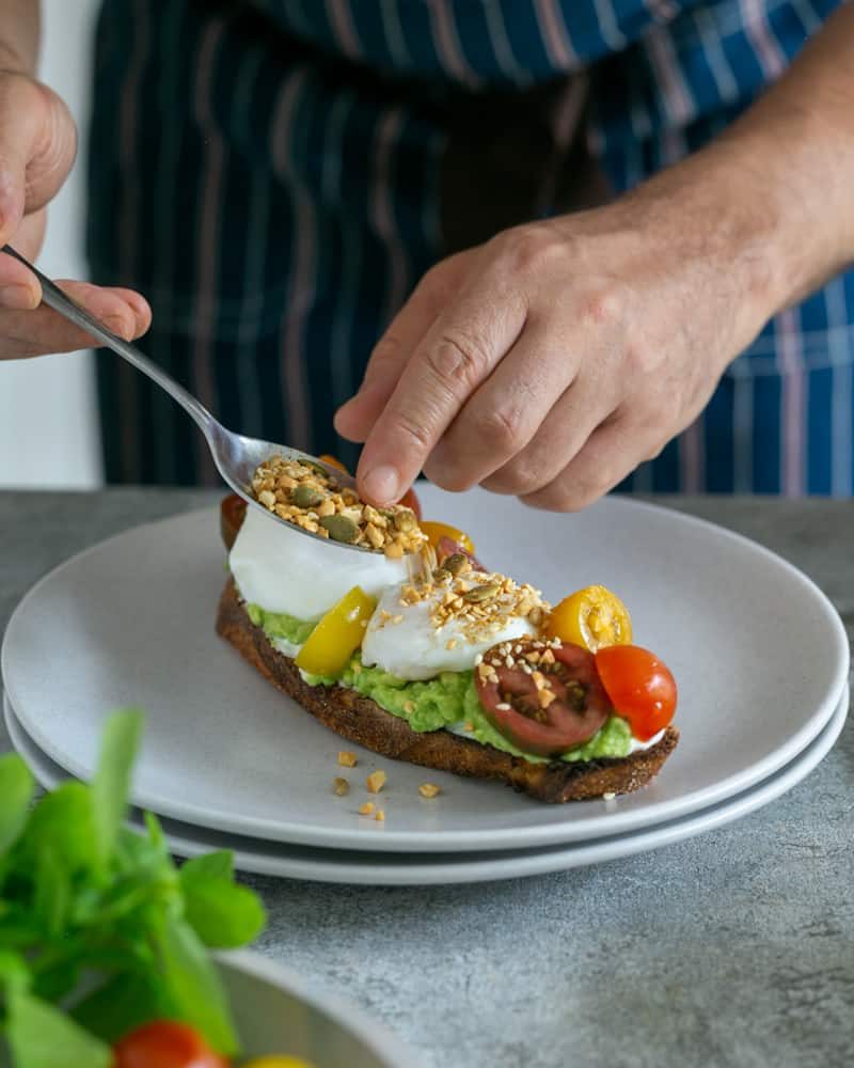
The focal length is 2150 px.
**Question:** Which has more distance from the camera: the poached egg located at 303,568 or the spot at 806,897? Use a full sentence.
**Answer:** Checking the spot at 806,897 against the poached egg located at 303,568, the farther from the camera turns out to be the poached egg located at 303,568.

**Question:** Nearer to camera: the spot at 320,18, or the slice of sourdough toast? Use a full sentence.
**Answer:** Comparing how far the spot at 320,18 and the slice of sourdough toast are from the camera, the nearer is the slice of sourdough toast.

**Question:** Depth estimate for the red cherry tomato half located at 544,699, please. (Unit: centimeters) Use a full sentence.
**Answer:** The range from the camera to the red cherry tomato half located at 544,699 is 62.2 centimeters.

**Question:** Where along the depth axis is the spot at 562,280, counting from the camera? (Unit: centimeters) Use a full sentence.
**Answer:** As far as I can tell, the spot at 562,280 is 70.9 centimeters from the camera.

